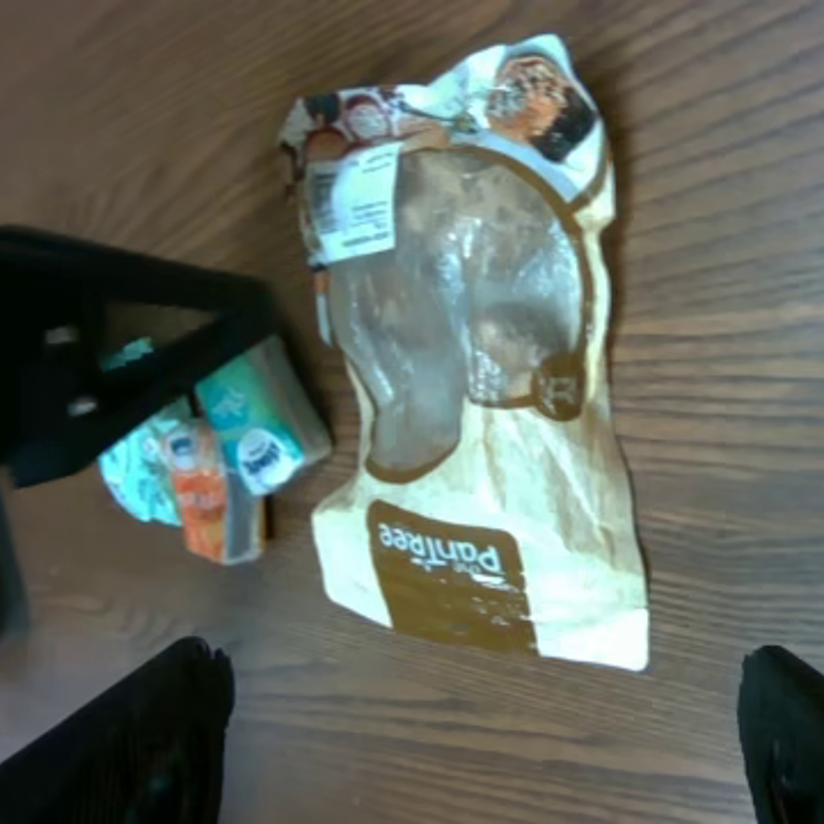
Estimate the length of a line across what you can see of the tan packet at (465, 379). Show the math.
True size ~ 21.3 cm
Opposite edges: (439, 78), (489, 648)
Size in pixels = sqrt((489 - 439)**2 + (648 - 78)**2) = 572 px
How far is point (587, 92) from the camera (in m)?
0.250
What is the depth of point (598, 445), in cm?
26.3
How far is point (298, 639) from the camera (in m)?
0.414
